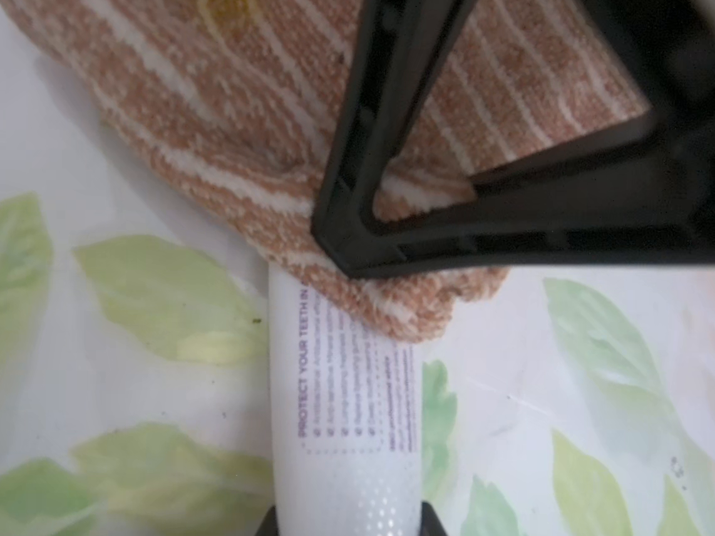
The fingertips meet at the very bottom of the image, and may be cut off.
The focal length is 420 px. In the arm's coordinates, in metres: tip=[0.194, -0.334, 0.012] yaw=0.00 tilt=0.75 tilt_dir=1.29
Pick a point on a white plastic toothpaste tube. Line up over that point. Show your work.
White plastic toothpaste tube: at (344, 438)
Spot straight below the gripper: (357, 533)
Offset right in the image: about -0.008 m
Offset up in the image: about 0.021 m
Image right, in the arm's axes = (cos(yaw), sin(yaw)) = (cos(0.00), sin(0.00)) = (1.000, 0.000)
Image up, in the arm's axes = (-sin(yaw), cos(yaw)) = (0.000, 1.000)
Move = offset right * image right + offset up * image up = -0.008 * (1.000, 0.000) + 0.021 * (0.000, 1.000) = (-0.008, 0.021) m
Goal = tip + move = (0.194, -0.334) + (-0.008, 0.021) = (0.186, -0.313) m
Distance to move = sqrt((-0.008)^2 + 0.021^2) = 0.022 m
Lined up before moving (within 0.02 m)? 0.022 >= 0.02, so no
